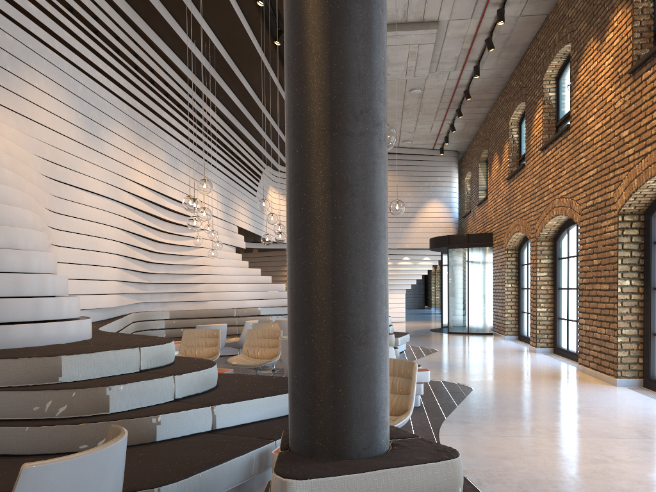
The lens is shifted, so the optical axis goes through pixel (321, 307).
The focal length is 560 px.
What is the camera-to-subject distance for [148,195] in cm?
875

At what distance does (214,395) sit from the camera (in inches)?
157

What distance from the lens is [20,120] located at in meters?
5.61

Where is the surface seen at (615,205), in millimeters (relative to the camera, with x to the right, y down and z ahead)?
(3785, -1300, 7259)

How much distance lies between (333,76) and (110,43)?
23.3 feet

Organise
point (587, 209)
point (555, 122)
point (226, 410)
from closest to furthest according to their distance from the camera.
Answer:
point (226, 410), point (587, 209), point (555, 122)

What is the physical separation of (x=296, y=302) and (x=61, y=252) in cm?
516

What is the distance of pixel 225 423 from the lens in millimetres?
3737

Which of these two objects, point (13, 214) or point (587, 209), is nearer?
point (13, 214)

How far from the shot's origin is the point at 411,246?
19.9 meters

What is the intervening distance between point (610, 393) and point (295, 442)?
603cm

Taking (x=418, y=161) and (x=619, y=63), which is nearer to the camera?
(x=619, y=63)

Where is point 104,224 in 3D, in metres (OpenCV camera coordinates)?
(-2.83, -1.08, 7.37)

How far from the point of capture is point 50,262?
4.61 m

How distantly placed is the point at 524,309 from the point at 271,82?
7.78 metres

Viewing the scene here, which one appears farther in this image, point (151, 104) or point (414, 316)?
point (414, 316)

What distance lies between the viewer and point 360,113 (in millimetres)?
1917

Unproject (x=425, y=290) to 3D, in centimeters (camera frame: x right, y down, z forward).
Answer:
(720, -115, 3923)

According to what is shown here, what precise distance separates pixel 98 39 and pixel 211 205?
191 inches

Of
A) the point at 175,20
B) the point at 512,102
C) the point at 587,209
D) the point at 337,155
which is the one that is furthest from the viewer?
the point at 512,102

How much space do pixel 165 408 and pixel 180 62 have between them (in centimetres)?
832

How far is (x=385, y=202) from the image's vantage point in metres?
2.03

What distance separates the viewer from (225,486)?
3.05m
